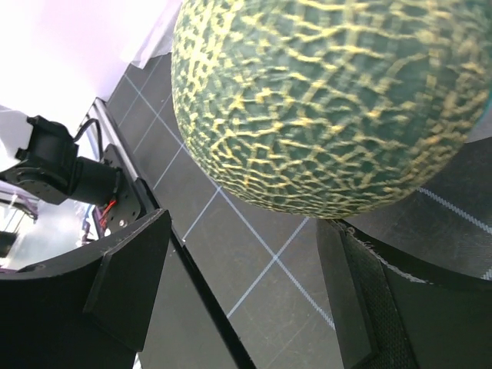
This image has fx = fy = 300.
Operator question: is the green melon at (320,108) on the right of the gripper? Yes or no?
yes
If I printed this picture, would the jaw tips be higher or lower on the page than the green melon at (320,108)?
lower
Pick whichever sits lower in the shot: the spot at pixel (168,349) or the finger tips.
the spot at pixel (168,349)
